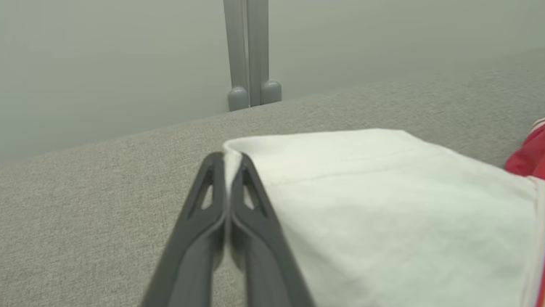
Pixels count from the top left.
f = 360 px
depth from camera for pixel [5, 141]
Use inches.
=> Estimated at 22.8 inches.
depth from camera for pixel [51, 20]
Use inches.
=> Estimated at 19.8 inches.
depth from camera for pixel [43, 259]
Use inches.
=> Estimated at 8.9 inches.
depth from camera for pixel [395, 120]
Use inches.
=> Estimated at 14.0 inches.
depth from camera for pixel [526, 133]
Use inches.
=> Estimated at 13.1 inches.
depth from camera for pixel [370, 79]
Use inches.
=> Estimated at 31.8 inches.
